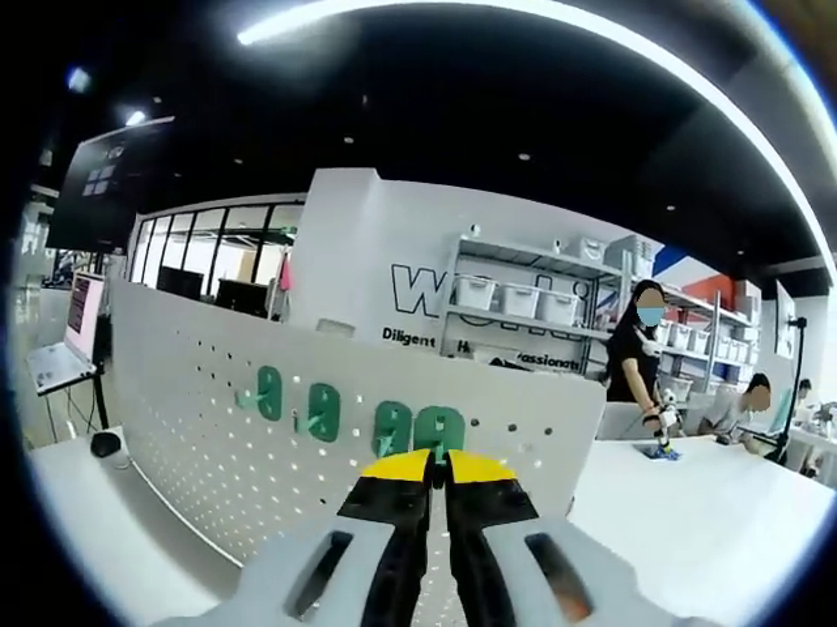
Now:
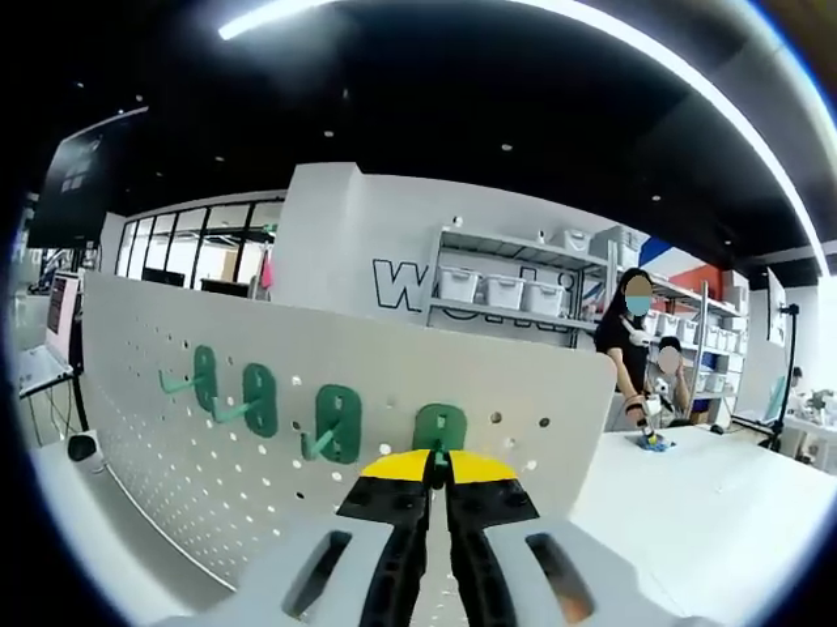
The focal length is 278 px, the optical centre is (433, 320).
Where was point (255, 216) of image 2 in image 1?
[274, 218]
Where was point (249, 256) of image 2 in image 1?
[267, 257]
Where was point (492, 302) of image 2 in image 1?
[508, 310]
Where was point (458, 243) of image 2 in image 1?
[475, 251]
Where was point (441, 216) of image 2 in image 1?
[459, 223]
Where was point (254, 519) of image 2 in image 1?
[303, 511]
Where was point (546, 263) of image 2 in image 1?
[561, 271]
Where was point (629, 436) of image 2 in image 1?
[638, 445]
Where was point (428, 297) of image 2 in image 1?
[445, 303]
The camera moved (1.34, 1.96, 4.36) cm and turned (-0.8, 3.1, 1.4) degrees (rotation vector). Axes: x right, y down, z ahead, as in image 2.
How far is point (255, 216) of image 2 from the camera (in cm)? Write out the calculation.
Match in image 1: (274, 218)
Lens distortion: too large to triangulate
Depth by eye: about 316.5 cm
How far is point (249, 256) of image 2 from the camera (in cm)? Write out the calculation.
Match in image 1: (267, 257)
Lens distortion: too large to triangulate
Depth by eye: about 315.9 cm
